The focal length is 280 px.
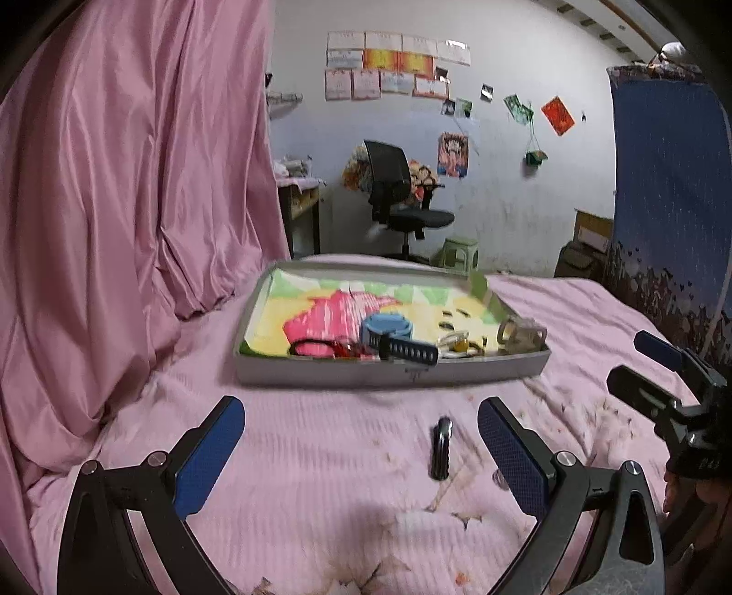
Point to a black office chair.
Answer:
[398,192]

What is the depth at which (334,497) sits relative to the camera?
0.142 m

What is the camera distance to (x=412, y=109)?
168.6 cm

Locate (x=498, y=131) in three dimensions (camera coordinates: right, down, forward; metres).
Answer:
(1.130, -1.545, 1.736)

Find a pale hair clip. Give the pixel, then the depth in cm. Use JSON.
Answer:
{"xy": [522, 334], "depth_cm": 29.4}

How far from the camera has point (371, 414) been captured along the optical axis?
0.734ft

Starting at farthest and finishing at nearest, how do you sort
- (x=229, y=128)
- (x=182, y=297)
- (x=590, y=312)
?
(x=229, y=128) > (x=182, y=297) > (x=590, y=312)

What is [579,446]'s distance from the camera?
187mm

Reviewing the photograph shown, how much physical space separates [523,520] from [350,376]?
18.7 centimetres

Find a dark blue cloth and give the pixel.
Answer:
(668, 183)

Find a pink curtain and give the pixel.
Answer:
(115, 183)

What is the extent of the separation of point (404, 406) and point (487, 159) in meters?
2.350

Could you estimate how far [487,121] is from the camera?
1.703m

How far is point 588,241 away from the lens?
1244 mm

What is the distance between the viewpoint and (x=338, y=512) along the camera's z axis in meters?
0.131

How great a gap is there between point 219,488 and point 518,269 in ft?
8.921

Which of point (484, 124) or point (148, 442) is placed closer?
point (148, 442)

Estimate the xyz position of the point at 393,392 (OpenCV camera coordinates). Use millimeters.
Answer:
(29, 68, 252)

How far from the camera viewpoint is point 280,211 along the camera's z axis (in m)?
0.922

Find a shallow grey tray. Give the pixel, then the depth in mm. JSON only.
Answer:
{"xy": [394, 372], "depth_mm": 250}

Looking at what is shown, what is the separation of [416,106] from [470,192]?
2.722 feet

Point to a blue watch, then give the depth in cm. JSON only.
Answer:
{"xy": [389, 334], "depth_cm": 24.1}

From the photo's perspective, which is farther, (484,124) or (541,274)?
(541,274)
